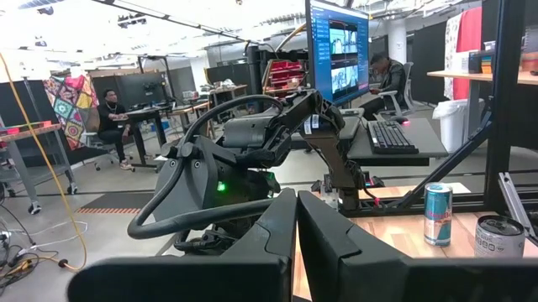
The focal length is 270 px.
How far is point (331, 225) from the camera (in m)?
0.07
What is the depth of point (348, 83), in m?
1.26
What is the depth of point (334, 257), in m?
0.06
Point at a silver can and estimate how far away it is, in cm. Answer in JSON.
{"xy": [499, 237], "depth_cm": 38.7}
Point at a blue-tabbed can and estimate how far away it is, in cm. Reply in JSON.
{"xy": [438, 190], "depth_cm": 57.1}
